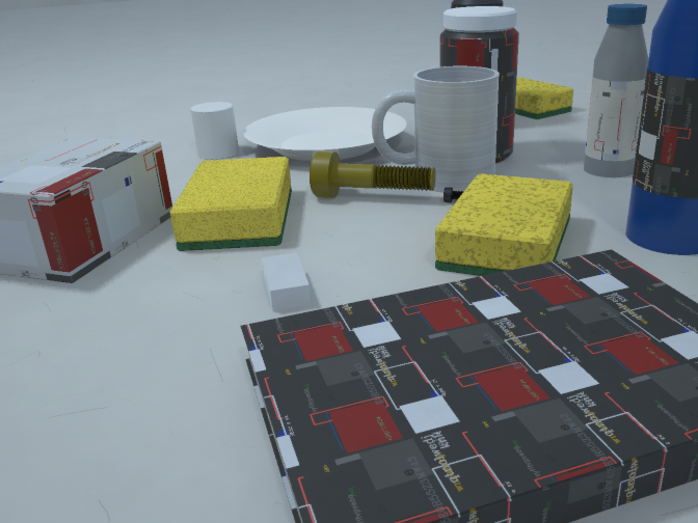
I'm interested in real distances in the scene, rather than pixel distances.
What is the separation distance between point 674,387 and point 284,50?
1.145 metres

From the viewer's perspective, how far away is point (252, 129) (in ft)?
2.316

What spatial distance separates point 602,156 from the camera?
0.570 m

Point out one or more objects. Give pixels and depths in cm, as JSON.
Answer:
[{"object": "block", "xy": [286, 281], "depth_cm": 40.5}, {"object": "plate", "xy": [321, 131], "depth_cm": 74.4}, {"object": "box", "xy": [62, 208], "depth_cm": 43.6}, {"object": "sponge", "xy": [233, 204], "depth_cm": 47.7}]

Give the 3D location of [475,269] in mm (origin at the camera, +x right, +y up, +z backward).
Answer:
(80, -5, -425)

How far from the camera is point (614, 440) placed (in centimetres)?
25.4

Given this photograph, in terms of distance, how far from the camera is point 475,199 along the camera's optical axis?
1.522 feet

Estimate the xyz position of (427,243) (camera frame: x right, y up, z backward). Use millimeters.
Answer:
(56, 13, -476)

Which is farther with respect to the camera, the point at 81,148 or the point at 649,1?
the point at 649,1

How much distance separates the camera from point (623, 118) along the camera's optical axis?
55.1cm

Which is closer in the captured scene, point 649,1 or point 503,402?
point 503,402

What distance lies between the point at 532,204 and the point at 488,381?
0.192 meters

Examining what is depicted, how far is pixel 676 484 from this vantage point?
0.847 ft

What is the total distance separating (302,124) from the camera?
2.457ft

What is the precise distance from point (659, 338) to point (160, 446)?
0.768 ft

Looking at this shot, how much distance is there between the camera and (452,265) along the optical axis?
1.413 ft

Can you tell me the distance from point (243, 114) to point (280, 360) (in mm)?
586
